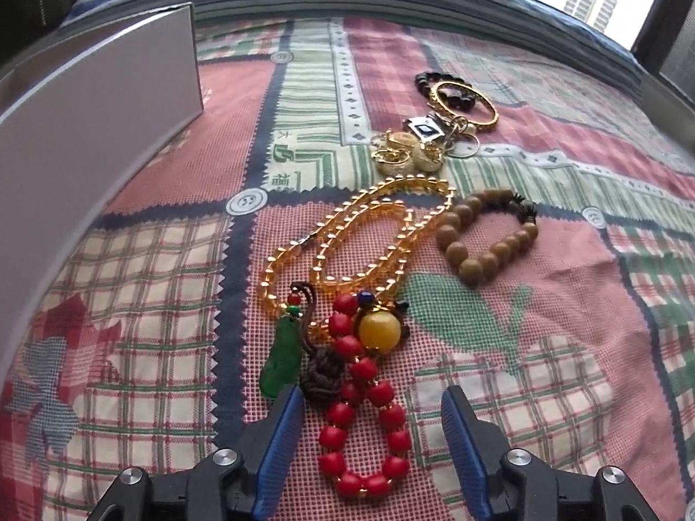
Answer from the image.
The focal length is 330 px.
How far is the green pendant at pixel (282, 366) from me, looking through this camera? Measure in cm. It's 12.4 cm away.
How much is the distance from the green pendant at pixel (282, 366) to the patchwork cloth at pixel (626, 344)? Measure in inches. Around 7.5 in.
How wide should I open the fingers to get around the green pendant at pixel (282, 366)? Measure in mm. Maybe 13 mm.
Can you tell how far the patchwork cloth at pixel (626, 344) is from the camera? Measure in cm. Its depth is about 15.7 cm.
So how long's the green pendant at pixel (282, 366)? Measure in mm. Roughly 33 mm.
